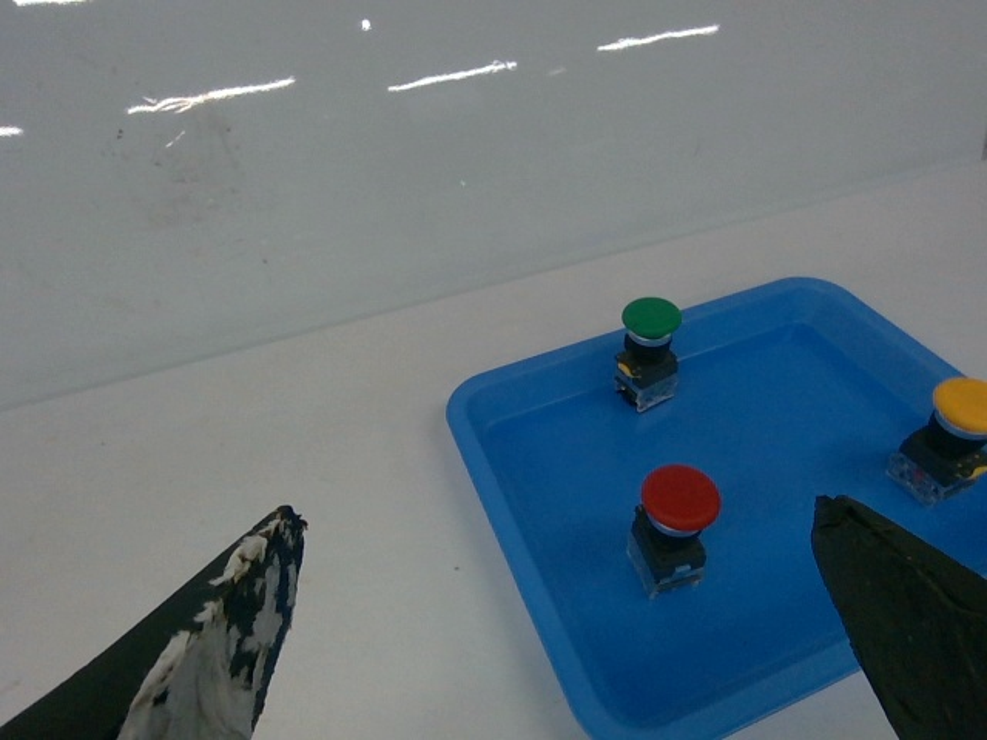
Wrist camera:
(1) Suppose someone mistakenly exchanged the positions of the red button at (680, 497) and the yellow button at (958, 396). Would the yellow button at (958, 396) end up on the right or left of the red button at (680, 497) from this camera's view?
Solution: left
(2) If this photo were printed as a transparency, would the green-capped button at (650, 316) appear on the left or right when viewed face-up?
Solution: right
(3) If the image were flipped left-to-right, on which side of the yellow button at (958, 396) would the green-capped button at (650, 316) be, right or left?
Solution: right
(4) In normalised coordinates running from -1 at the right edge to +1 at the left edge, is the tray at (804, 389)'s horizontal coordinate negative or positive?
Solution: negative
